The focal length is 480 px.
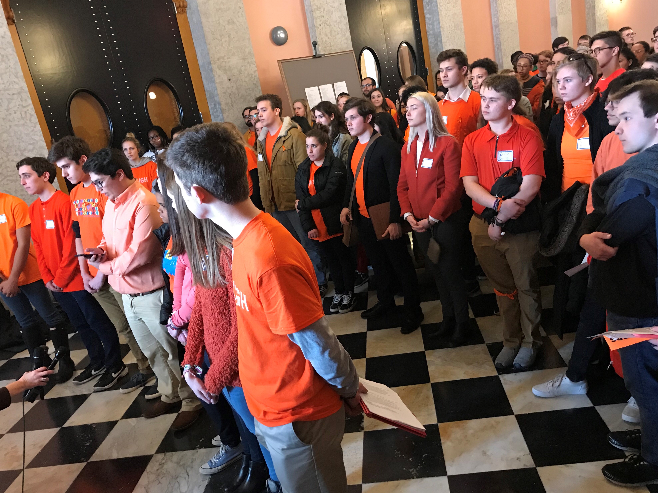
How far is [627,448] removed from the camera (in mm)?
1966

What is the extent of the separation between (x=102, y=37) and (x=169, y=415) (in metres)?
4.83

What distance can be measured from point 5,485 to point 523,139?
325 centimetres

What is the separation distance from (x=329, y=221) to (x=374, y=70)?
18.3 ft

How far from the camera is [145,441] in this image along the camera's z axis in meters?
2.74

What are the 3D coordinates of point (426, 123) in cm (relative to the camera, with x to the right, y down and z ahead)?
(57, -71, 279)

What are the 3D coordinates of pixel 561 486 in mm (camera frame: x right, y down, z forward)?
(894, 923, 1859)

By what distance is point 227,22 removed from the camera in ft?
21.4

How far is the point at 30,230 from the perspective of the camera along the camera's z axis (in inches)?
142

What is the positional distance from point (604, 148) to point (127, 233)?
7.77 ft

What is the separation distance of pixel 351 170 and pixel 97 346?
2312 millimetres

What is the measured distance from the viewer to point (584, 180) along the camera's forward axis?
237 cm

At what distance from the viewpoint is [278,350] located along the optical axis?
1.32m

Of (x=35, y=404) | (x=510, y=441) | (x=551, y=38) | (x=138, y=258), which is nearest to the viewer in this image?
(x=510, y=441)

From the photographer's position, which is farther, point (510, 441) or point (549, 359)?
point (549, 359)

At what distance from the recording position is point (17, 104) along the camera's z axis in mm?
4798

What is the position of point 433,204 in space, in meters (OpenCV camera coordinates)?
(0.62, -0.25, 2.84)

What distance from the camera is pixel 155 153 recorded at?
18.7 feet

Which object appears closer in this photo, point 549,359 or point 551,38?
point 549,359

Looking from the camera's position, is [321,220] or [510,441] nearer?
[510,441]

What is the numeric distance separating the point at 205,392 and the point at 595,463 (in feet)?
5.11

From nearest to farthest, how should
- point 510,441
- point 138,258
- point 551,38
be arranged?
1. point 510,441
2. point 138,258
3. point 551,38

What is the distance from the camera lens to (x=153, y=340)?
111 inches
